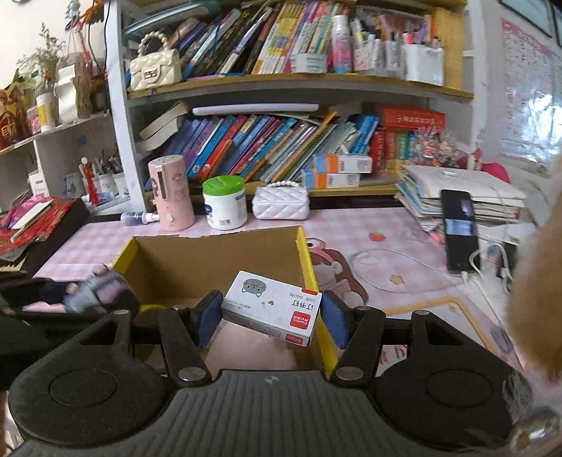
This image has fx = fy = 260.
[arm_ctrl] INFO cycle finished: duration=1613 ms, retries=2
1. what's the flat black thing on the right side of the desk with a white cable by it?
It's a phone.
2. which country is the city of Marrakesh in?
Morocco
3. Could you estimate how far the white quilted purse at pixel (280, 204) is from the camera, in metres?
0.588
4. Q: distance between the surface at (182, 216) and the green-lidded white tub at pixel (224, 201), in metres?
0.115
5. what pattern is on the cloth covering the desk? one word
Checkered
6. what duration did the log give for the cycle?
1613 ms
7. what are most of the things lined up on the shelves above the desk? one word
Books
